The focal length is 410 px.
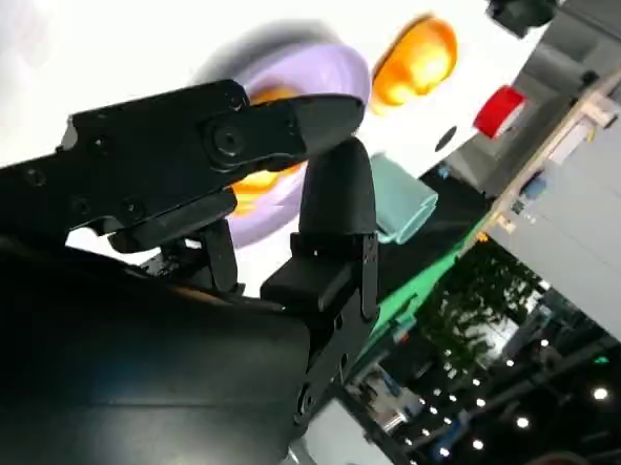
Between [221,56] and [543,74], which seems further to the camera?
[543,74]

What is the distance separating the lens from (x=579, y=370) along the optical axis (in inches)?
171.66

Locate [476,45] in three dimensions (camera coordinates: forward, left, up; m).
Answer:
(0.526, -0.215, 0.243)

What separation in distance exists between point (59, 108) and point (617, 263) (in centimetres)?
253.1

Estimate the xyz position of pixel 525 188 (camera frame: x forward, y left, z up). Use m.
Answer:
(2.054, -1.089, 0.224)

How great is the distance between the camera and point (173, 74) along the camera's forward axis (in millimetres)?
239

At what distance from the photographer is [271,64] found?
0.836ft

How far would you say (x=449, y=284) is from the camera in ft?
13.42

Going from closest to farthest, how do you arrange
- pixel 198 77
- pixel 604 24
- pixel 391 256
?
pixel 198 77, pixel 391 256, pixel 604 24

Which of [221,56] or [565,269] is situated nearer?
[221,56]

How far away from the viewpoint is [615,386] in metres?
4.14

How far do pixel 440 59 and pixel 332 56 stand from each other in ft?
0.46

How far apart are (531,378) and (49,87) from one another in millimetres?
5353

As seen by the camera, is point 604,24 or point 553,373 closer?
point 604,24

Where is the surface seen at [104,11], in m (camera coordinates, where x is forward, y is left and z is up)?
(0.194, 0.097, 0.105)

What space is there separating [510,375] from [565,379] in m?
0.56

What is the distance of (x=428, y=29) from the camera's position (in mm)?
372

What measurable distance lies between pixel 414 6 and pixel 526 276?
4087mm

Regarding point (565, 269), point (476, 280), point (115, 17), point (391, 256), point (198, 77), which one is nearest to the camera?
point (115, 17)

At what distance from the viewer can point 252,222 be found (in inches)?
15.54

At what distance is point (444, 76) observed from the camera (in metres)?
0.40

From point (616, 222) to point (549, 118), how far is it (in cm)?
65.4

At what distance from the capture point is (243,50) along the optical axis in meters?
0.26
